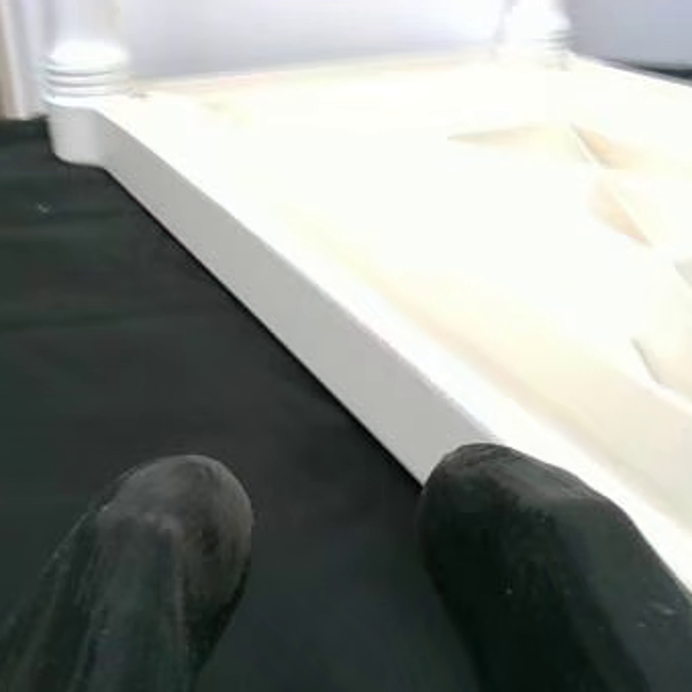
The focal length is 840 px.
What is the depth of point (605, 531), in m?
0.07
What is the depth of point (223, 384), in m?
0.28
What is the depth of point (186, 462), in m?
0.09
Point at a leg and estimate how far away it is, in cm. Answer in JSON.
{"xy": [117, 605], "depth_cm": 6.6}
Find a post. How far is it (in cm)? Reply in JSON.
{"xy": [84, 64], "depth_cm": 45.0}
